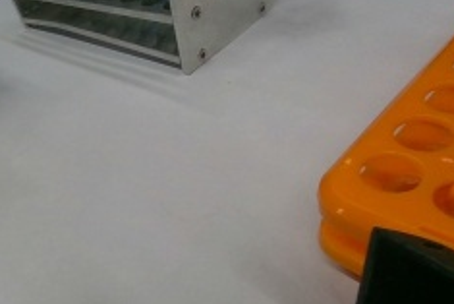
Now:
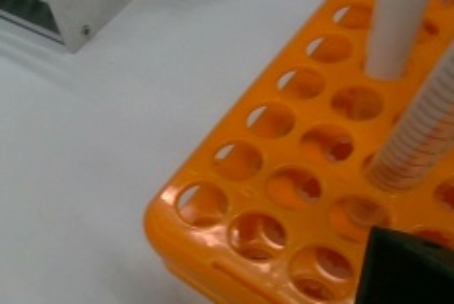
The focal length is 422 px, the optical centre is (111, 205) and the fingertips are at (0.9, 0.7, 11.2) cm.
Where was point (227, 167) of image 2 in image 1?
[409, 142]
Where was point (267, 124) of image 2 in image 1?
[450, 103]
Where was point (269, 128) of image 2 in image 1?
[453, 106]
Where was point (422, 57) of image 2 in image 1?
out of view
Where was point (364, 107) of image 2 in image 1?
out of view
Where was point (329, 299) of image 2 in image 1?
out of view
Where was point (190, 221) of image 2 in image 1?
[380, 189]
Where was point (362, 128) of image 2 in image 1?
out of view
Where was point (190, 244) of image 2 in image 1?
[386, 209]
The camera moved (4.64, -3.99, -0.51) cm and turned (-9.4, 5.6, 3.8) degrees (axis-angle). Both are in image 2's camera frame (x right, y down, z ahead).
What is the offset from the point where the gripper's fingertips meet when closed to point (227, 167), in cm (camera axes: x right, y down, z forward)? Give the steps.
In image 1: (409, 142)
Lens distortion: small
Corrected for the turn = (409, 142) rotated by (9.4, -5.6, -3.8) degrees = (355, 57)
Disparity in x = 355 - 227 = 128 px
Pixels from centre = 355 - 111 = 244 px
Depth = (focal length × move right - pixels from centre × move ahead) / disparity = (422 × 4.64 - 244 × (-0.51)) / 128 = (1958.08 - (-124.44)) / 128 = 2082.52 / 128 = 16.3 cm
Right of the camera = (x - centre x) × depth / focal length = (227 - 111) × 16.3 / 422 = 4.5 cm
Down from the camera = (y - centre y) × depth / focal length = (167 - 205) × 16.3 / 422 = -1.5 cm
From the fingertips = (right, down, depth) - fingertips = (4.5, -1.5, 16.3) - (0.9, 0.7, 11.2) = (3.6, -2.2, 5.1) cm
Is that point where the fingertips would close? no
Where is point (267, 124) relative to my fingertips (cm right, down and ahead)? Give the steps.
In image 1: (450, 103)
Lens distortion: small
Corrected for the turn = (450, 103) rotated by (9.4, -5.6, -3.8) degrees = (394, 15)
Disparity in x = 394 - 267 = 127 px
Pixels from centre = 394 - 111 = 283 px
Depth = (focal length × move right - pixels from centre × move ahead) / disparity = (422 × 4.64 - 283 × (-0.51)) / 127 = (1958.08 - (-144.33)) / 127 = 2102.41 / 127 = 16.6 cm
Right of the camera = (x - centre x) × depth / focal length = (267 - 111) × 16.6 / 422 = 6.1 cm
Down from the camera = (y - centre y) × depth / focal length = (124 - 205) × 16.6 / 422 = -3.2 cm
From the fingertips = (right, down, depth) - fingertips = (6.1, -3.2, 16.6) - (0.9, 0.7, 11.2) = (5.2, -3.9, 5.4) cm
Is that point where the fingertips would close? no
